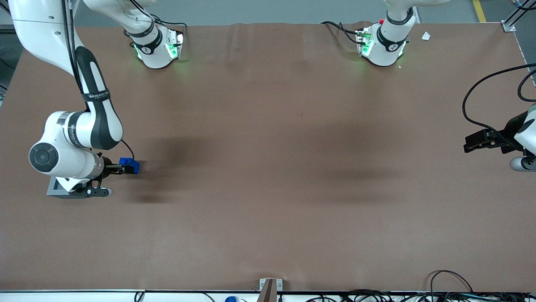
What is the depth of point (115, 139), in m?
0.732
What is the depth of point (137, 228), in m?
1.044
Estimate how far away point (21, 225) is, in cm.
105.1
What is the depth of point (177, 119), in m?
1.203
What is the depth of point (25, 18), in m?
0.580
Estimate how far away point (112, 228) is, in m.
1.043
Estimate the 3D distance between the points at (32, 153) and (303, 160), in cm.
84.6
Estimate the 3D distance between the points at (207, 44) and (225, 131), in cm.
47.6
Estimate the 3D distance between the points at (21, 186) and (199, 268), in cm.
79.8
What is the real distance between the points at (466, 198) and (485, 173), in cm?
13.9
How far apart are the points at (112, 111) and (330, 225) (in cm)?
80.7
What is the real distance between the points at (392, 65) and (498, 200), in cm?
69.1
